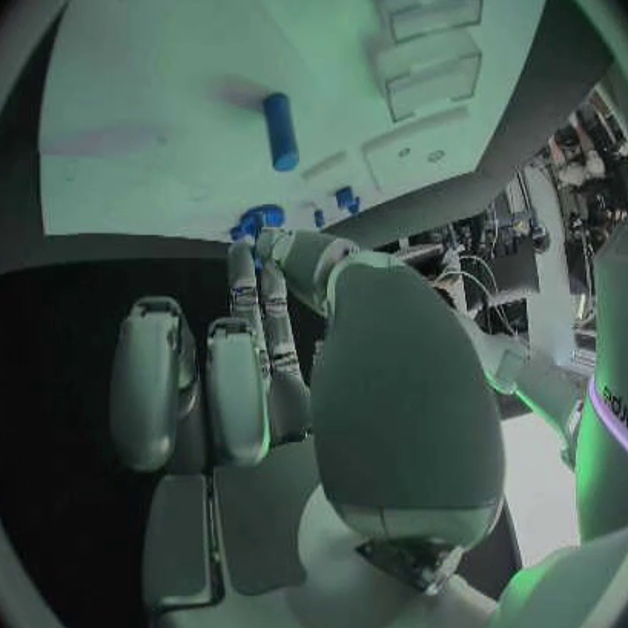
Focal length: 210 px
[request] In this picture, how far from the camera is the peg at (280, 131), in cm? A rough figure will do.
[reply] 9 cm
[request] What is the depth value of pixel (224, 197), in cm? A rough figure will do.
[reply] 19 cm
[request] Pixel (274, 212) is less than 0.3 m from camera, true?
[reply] Yes
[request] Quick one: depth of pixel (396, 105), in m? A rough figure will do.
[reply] 0.11 m
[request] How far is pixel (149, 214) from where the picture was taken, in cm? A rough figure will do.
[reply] 16 cm
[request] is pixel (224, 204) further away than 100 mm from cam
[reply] Yes
